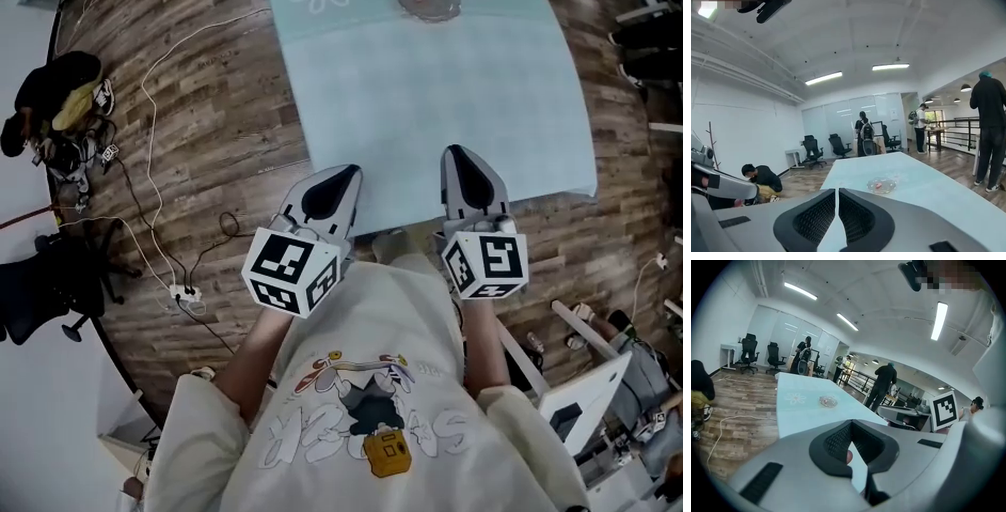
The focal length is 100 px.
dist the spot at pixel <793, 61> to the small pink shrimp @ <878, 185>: 3.87 meters
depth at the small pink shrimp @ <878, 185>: 0.47 meters
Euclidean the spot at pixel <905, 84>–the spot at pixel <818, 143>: 4.43 meters
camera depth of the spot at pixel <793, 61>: 2.67 meters
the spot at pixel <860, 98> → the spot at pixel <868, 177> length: 3.57 meters
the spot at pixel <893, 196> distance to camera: 0.36 meters
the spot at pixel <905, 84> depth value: 3.75 meters
